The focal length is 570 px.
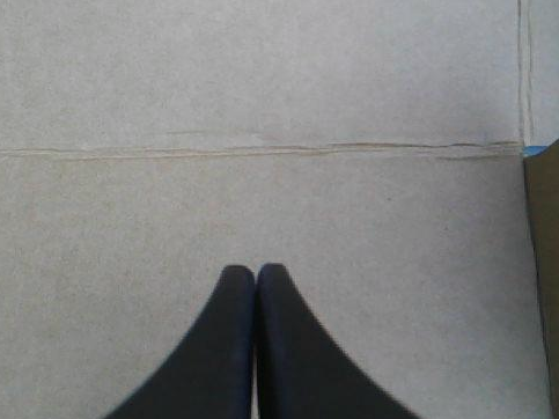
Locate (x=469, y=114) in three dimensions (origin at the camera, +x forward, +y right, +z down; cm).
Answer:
(19.8, 6.4, -3.3)

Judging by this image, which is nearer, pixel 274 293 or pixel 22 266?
pixel 274 293

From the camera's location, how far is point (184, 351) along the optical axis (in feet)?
0.28

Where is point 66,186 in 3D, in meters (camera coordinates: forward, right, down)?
(0.220, -0.083, -0.009)

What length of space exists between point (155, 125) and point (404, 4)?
100mm

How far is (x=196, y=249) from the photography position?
0.698ft

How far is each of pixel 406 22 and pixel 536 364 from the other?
0.12 meters

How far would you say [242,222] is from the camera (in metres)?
0.21

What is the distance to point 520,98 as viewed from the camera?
195 millimetres

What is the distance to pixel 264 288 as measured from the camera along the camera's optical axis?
0.11 m

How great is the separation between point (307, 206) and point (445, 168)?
0.161ft

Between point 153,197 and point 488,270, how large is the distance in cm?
12.1

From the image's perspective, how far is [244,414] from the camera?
0.07m

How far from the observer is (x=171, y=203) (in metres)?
0.21

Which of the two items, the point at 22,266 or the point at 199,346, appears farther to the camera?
the point at 22,266

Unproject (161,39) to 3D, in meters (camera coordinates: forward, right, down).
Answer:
(0.209, -0.045, -0.064)

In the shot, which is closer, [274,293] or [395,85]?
[274,293]

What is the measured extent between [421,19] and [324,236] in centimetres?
8.3

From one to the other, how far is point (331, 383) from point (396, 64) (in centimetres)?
14.4

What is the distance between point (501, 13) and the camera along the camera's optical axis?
0.629ft

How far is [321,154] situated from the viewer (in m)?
0.21
